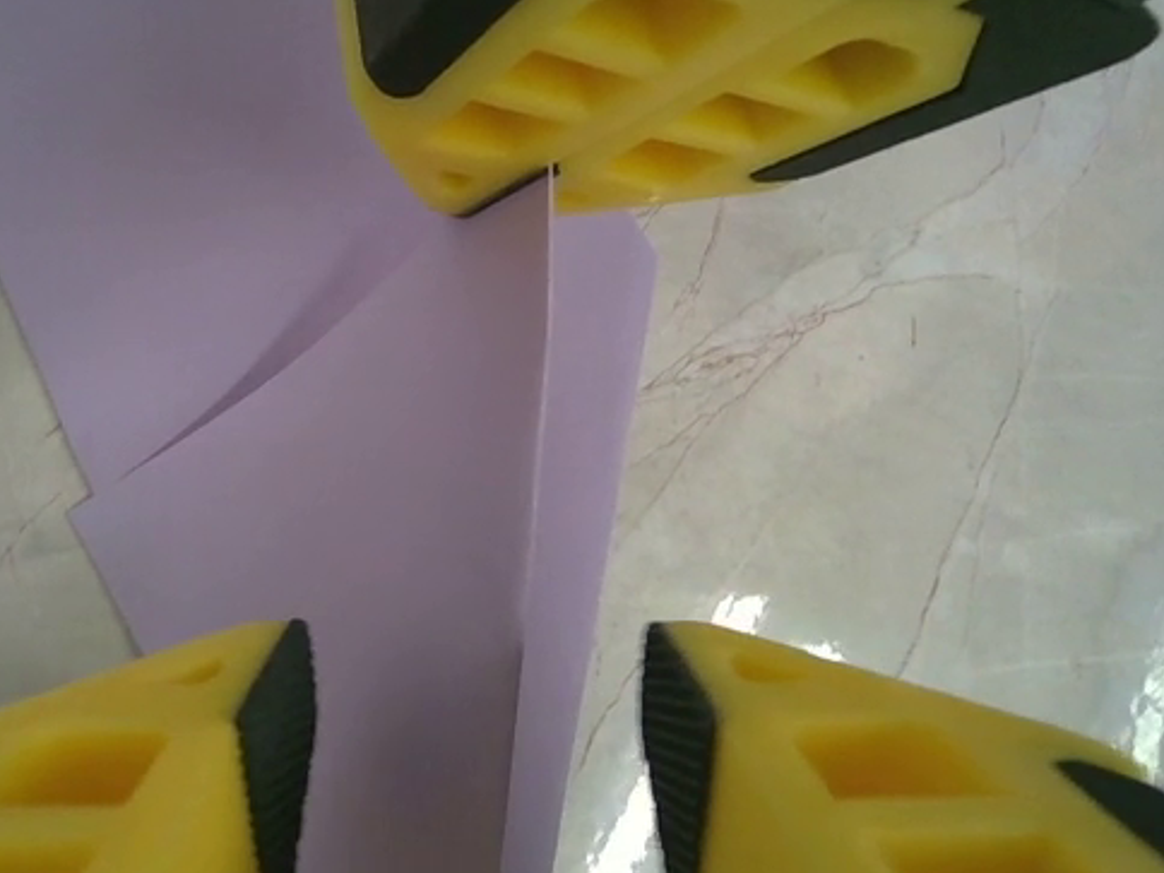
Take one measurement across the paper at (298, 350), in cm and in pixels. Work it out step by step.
True size ≈ 9.7 cm
Endpoints: (65, 436), (635, 228)
Size in the image = sqrt((635 - 65)^2 + (436 - 228)^2) = 607 px
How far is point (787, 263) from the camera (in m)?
0.173
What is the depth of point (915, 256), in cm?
18.3
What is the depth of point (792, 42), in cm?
7.2
